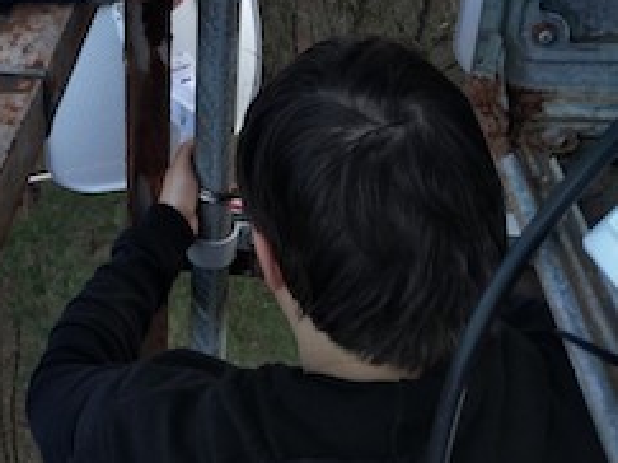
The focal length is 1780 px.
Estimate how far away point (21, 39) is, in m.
1.74
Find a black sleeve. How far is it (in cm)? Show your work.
Location: (105, 324)
Opposite edges: (36, 438), (176, 212)
Size in the image = sqrt((176 - 36)**2 + (438 - 212)**2) = 266 px
Actual size ~ 24.9 cm
Distance from the camera = focal length * actual size / size in the image = 1780 * 24.9 / 266 = 166.6 cm
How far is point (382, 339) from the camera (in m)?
1.40
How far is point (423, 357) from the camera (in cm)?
140.5
